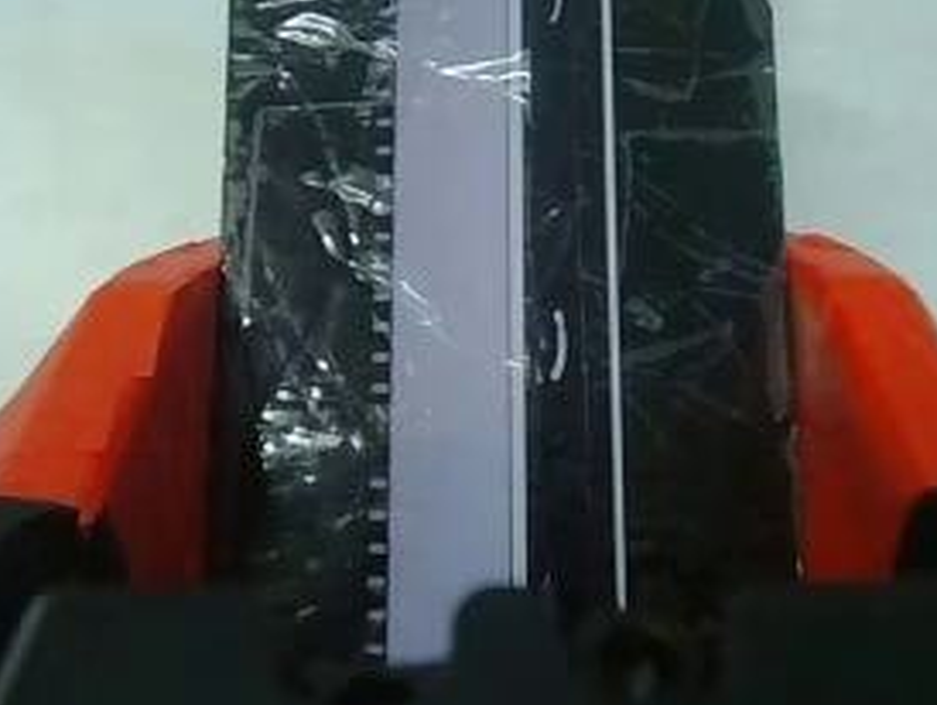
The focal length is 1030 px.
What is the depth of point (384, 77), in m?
0.118
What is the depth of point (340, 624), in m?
0.104
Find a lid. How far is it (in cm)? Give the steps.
Pixel: (504, 118)
Edges: (224, 235), (782, 230)
Size in the image = sqrt((782 - 224)**2 + (235 - 230)**2) = 558 px
Actual size ~ 6.2 cm
Depth = focal length * actual size / size in the image = 1030 * 6.2 / 558 = 11.4 cm
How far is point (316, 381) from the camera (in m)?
0.110
